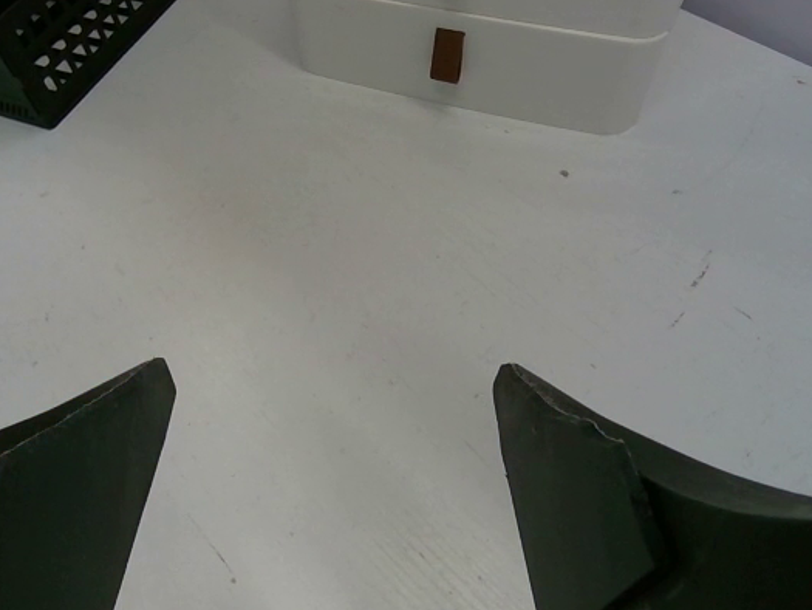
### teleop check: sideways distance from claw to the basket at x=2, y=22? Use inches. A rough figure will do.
Close to 10 in left.

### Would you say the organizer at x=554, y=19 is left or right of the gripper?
Right.

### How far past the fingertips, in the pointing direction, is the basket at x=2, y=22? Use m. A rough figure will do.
About 0.33 m.

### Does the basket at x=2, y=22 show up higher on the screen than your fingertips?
Yes.

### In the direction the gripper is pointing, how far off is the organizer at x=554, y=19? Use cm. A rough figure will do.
I'd say 30 cm.

